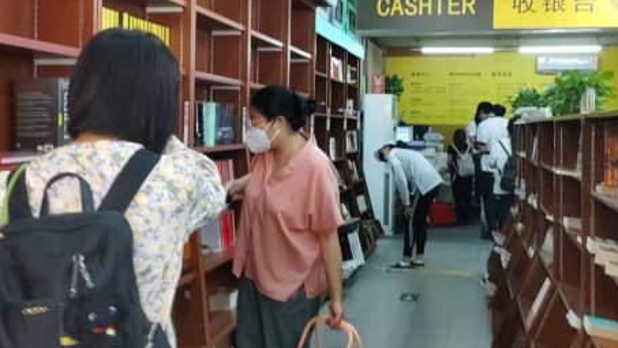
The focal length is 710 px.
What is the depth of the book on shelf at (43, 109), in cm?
256.8
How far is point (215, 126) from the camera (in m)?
3.992
